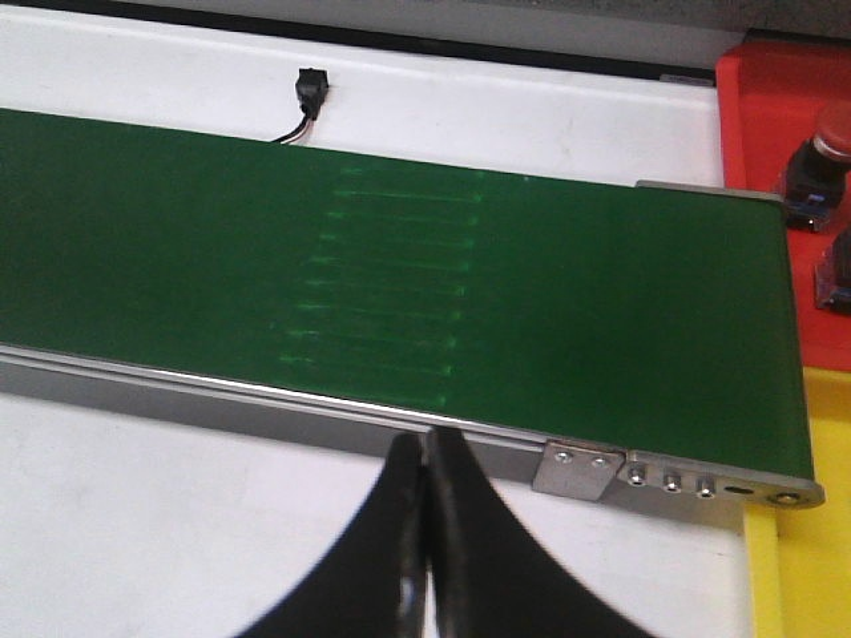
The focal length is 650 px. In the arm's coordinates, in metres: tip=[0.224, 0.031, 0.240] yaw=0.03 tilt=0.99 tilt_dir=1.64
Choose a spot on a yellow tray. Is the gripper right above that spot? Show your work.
Yellow tray: pixel (799, 550)
Going straight down, the gripper lands at: (464, 637)
Gap right in the picture ≈ 0.163 m
Gap up in the picture ≈ 0.042 m
Picture right, in the arm's axes = (cos(yaw), sin(yaw)) = (cos(0.03), sin(0.03)) = (1.000, 0.030)
Picture up, in the arm's axes = (-sin(yaw), cos(yaw)) = (-0.030, 1.000)
Move = gap right × picture right + gap up × picture up = 0.163 × (1.000, 0.030) + 0.042 × (-0.030, 1.000) = (0.162, 0.047) m
Target = tip + move = (0.224, 0.031) + (0.162, 0.047) = (0.386, 0.078) m
Distance to move = √(0.162² + 0.047²) = 0.169 m
Lined up (within 0.02 m)? 0.169 ≥ 0.02, so no
